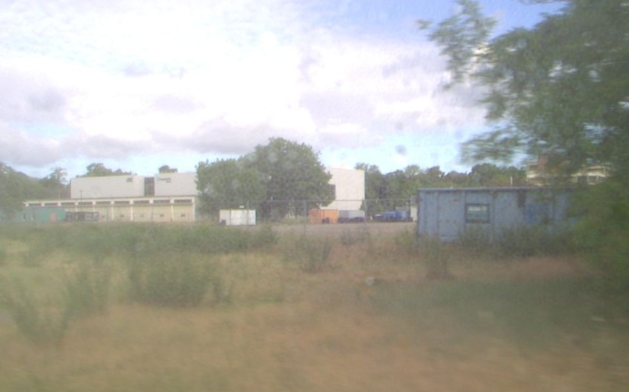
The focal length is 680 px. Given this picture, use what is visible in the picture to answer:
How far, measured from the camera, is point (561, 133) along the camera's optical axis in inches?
254

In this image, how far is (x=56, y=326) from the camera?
7806 millimetres

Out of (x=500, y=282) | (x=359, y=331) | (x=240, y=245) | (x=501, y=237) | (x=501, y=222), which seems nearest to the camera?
(x=359, y=331)

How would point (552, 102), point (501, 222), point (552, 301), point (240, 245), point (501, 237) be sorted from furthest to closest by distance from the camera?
point (240, 245) → point (501, 222) → point (501, 237) → point (552, 301) → point (552, 102)

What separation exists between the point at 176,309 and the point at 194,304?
0.33m

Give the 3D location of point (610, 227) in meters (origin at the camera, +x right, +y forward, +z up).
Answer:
(2.47, 5.55, -0.25)

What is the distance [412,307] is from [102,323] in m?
3.99

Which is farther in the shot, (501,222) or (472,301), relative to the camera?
(501,222)

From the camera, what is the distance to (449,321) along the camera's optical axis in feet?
26.0

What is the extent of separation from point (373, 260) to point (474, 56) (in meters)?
8.40

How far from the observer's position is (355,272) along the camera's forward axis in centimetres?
1373

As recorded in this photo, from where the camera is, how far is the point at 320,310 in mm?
9170

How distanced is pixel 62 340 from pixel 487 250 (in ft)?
33.6

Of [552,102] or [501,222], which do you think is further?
[501,222]

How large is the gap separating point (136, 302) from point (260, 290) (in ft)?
7.85

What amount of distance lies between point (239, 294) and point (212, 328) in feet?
10.7

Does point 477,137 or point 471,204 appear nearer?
point 477,137

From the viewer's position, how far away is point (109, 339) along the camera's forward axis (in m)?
7.99

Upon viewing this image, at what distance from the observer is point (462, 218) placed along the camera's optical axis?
17.6 m

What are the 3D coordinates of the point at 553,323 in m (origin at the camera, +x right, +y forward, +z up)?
(2.50, 6.96, -1.28)

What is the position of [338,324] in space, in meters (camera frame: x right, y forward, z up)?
(0.28, 7.69, -1.41)

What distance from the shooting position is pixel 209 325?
862 cm

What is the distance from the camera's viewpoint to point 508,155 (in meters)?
7.17
